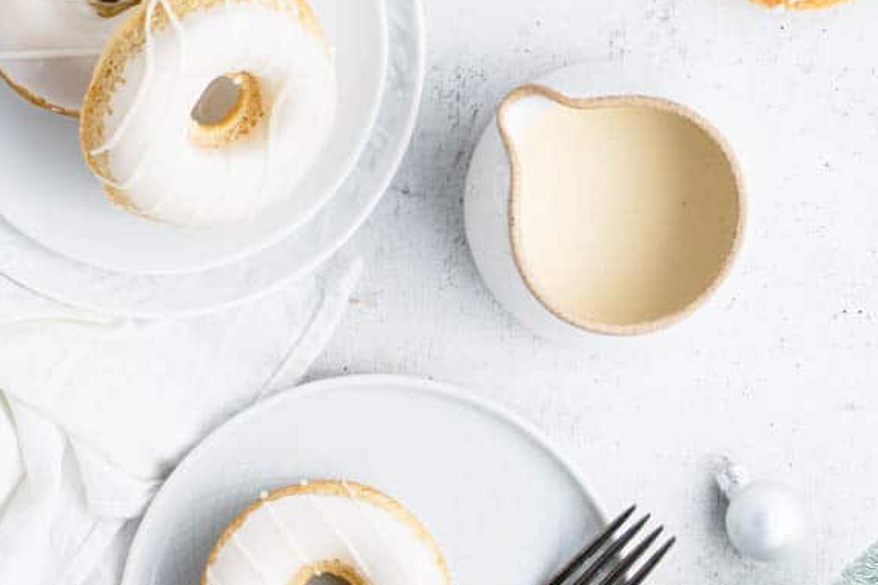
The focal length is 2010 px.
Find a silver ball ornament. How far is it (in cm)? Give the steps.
Location: (760, 514)
Opposite edges: (721, 464), (790, 551)
Size in the image = √((790 - 721)² + (551 - 464)²) = 111 px
Physical size ≈ 3.6 cm
Distance from the camera = focal length × physical size / size in the image = 2010 × 3.6 / 111 = 65.2 cm
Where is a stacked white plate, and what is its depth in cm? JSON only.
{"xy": [37, 148], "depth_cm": 63.1}
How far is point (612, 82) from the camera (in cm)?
61.8
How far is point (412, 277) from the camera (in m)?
0.66
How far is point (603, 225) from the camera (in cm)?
64.0
